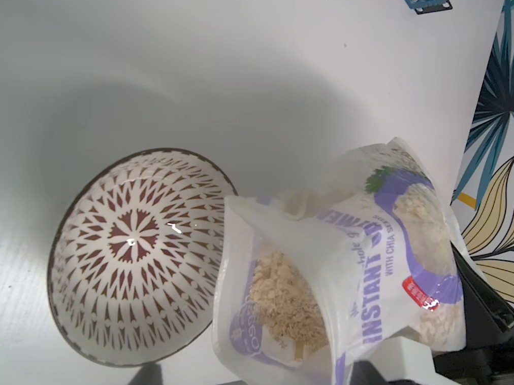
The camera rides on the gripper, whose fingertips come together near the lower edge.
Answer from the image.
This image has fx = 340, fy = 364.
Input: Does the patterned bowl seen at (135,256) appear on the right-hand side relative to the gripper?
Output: No
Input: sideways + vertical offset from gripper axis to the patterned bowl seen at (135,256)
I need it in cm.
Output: Left 7.7 cm; down 5.3 cm
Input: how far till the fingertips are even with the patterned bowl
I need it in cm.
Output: 11.6 cm
